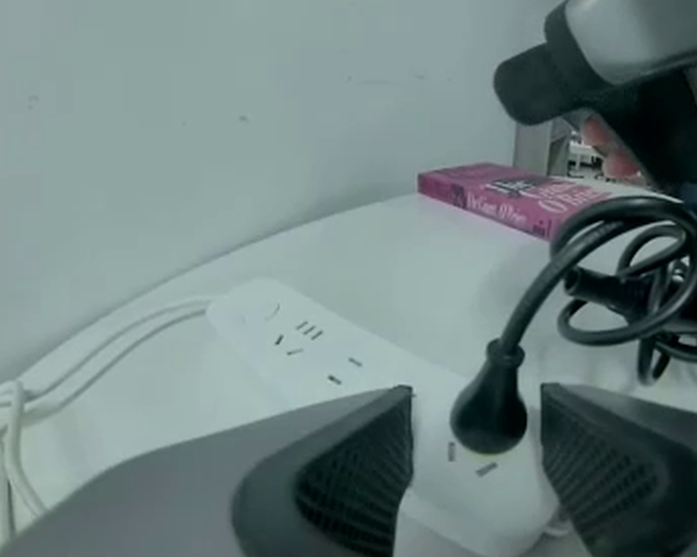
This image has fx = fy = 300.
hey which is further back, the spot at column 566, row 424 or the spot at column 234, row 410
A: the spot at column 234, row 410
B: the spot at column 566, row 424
A
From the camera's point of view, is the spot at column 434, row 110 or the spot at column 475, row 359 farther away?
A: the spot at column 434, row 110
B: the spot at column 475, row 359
A
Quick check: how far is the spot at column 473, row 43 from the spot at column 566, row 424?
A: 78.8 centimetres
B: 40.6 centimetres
A
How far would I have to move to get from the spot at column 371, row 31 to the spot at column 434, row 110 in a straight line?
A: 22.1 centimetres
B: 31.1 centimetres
A
